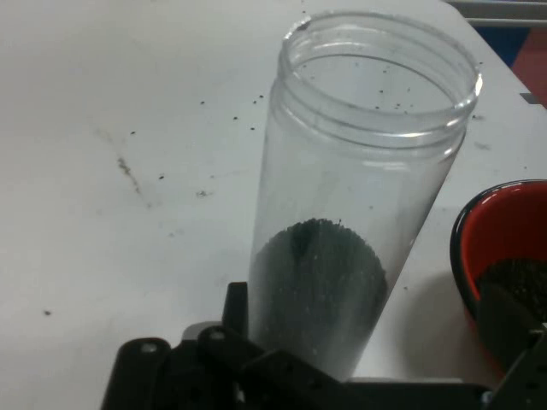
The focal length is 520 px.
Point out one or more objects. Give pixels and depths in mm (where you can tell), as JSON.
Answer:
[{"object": "red bowl", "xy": [491, 231], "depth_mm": 304}, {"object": "clear plastic jar", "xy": [359, 196]}]

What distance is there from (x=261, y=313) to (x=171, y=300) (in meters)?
0.090

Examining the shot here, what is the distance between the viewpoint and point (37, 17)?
501 mm

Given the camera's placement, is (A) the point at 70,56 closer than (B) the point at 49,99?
No

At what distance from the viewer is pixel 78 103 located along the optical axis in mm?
417

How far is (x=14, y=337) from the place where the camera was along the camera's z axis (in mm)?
272

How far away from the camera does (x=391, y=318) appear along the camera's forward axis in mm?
305

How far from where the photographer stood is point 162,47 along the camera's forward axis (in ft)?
1.606

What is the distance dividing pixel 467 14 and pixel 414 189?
2.784 ft

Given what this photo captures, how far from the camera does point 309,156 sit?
15.4cm

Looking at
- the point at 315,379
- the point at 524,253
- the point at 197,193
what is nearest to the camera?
the point at 315,379

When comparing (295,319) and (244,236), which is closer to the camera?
(295,319)

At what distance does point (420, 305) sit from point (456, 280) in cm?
6.3

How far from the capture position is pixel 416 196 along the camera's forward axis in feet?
0.534

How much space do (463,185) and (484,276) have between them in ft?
0.337

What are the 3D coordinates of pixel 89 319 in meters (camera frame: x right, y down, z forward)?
(-0.100, 0.062, 0.284)

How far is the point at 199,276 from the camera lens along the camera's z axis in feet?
1.023

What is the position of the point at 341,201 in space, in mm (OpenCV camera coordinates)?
(21, -1, 161)
